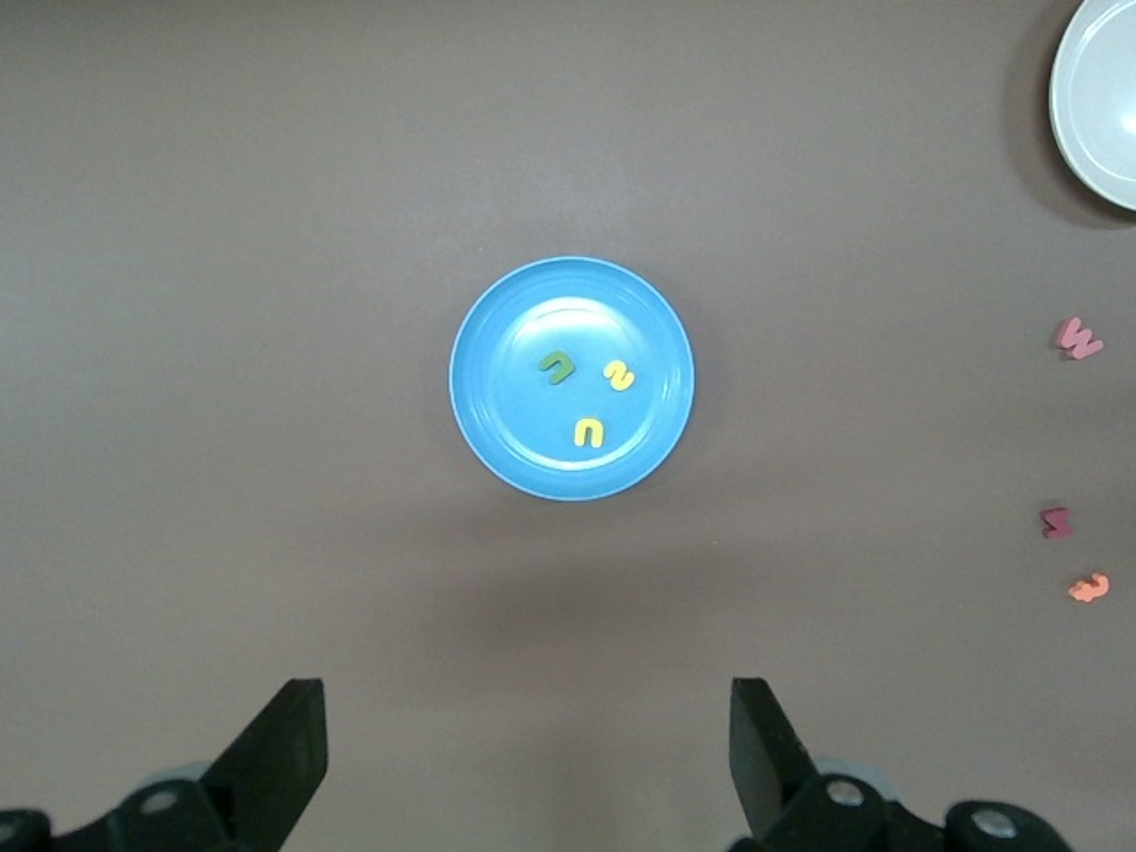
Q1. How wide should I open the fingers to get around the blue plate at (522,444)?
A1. Approx. 19.8 cm.

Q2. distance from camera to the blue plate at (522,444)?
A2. Approx. 57.9 cm.

